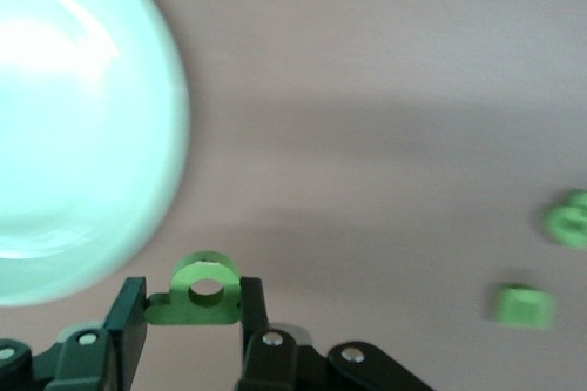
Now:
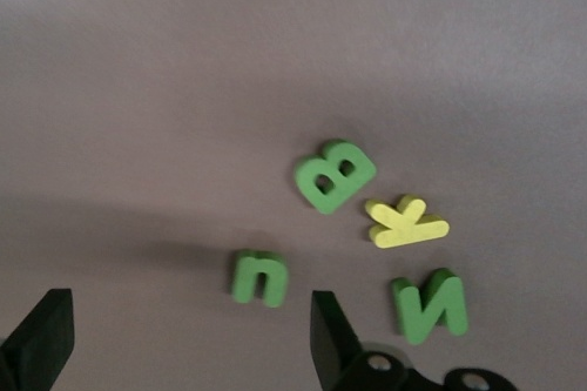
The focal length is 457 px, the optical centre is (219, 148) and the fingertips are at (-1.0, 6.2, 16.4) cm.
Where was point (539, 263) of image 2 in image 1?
out of view
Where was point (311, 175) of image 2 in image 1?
[561, 220]
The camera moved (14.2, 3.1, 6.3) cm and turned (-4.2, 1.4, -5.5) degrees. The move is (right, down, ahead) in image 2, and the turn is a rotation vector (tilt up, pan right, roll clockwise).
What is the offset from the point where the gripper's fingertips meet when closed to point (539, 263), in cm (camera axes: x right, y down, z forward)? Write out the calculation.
In image 1: out of view, so can't triangulate
Depth by eye ≈ 21.6 cm
Right of the camera ≈ 15.3 cm
Down from the camera ≈ 5.5 cm
Offset = (right, down, depth) - fingertips = (15.3, 5.5, 21.6) - (-1.0, 6.2, 16.4) = (16.3, -0.7, 5.2) cm
Would the fingertips close on that exact spot? no
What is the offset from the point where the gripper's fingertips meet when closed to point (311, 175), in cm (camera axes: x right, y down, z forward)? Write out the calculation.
In image 1: (561, 220)
Lens distortion: small
With the camera's turn undone = (561, 220) rotated by (4.2, -1.4, 5.5) degrees = (534, 216)
Disparity in x = 534 - 311 = 223 px
Pixels from centre = 534 - 219 = 315 px
Depth = (focal length · move right - pixels from centre · move ahead) / disparity = (457 · 14.2 - 315 · 6.3) / 223 = (6489.4 - 1984.5) / 223 = 4504.9 / 223 = 20.2 cm
Right of the camera = (x - centre x) · depth / focal length = (311 - 219) · 20.2 / 457 = 4.1 cm
Down from the camera = (y - centre y) · depth / focal length = (175 - 148) · 20.2 / 457 = 1.2 cm
Offset = (right, down, depth) - fingertips = (4.1, 1.2, 20.2) - (-1.0, 6.2, 16.4) = (5.1, -5.0, 3.8) cm
Would the fingertips close on that exact spot? no
